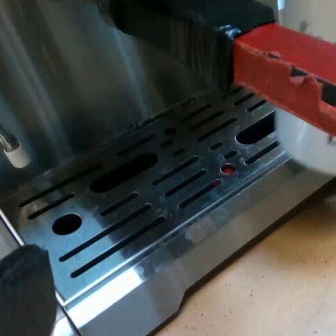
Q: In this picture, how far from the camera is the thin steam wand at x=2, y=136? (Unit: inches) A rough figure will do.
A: 11 inches
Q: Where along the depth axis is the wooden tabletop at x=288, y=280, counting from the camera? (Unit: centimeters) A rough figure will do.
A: 29 centimeters
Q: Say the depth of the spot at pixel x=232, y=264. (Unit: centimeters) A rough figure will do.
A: 30 centimeters
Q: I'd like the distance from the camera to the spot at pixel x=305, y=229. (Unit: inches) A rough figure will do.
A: 13 inches
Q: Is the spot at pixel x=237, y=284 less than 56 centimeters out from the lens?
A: yep
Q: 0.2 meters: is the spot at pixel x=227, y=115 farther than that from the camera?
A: yep
